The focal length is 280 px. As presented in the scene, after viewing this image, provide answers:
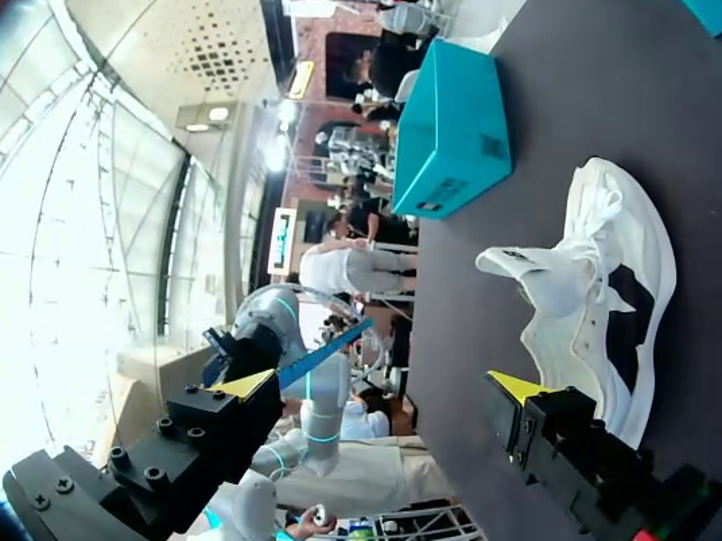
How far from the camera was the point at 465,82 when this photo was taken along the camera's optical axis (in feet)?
1.361

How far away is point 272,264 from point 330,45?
5.060 m

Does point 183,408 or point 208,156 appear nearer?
point 183,408

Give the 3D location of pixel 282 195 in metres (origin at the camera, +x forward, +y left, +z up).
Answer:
(6.510, 1.916, 1.795)

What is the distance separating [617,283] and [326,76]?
20.973 ft

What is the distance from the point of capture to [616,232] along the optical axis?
0.155m

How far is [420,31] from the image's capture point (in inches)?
104.14

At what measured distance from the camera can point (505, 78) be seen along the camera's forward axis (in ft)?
1.320

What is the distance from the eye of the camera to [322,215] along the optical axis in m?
6.440

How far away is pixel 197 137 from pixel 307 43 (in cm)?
325.8

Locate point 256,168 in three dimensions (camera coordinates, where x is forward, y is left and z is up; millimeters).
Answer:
(6202, 2537, 2431)

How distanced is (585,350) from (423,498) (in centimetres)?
93.1

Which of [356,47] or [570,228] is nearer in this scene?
[570,228]

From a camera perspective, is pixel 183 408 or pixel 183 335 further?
pixel 183 335

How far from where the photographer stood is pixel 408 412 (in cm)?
84.9

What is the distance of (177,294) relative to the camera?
225.98 inches

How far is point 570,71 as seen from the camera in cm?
23.2
